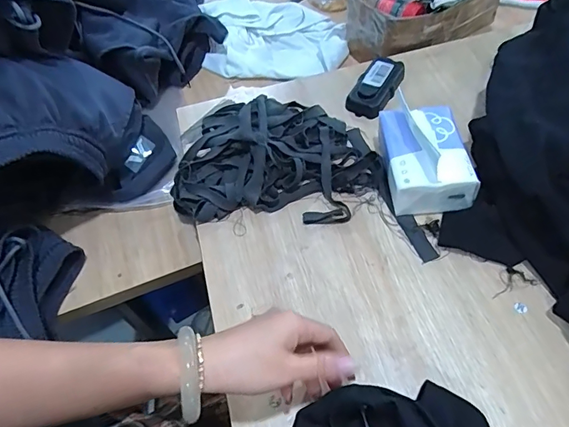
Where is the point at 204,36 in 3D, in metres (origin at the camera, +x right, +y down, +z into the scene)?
(-0.131, -0.288, 0.716)

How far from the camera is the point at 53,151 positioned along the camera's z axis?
1.492ft

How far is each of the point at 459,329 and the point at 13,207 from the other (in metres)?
0.508

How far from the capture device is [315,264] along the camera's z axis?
480mm

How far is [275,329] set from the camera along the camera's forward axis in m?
0.347

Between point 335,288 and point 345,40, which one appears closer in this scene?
point 335,288

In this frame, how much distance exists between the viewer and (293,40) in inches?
29.81

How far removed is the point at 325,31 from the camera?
74.8 centimetres

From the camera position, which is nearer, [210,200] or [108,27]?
[210,200]

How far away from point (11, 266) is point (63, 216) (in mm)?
119

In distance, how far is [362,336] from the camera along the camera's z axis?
0.433m

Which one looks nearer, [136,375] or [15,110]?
[136,375]

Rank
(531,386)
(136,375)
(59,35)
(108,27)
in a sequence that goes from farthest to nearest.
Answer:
(108,27), (59,35), (531,386), (136,375)

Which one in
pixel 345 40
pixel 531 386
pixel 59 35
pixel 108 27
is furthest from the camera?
pixel 345 40

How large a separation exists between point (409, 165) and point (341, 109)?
0.176 meters

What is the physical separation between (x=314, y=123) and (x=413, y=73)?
0.639 ft

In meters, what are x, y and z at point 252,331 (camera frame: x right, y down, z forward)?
(-0.025, 0.093, 0.347)

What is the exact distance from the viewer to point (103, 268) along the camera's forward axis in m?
0.541

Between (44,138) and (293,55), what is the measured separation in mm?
429

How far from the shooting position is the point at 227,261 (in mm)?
491

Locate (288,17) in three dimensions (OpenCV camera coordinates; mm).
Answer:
(7, -342, 765)

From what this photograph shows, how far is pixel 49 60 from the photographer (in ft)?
1.687

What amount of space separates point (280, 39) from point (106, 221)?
1.382 ft
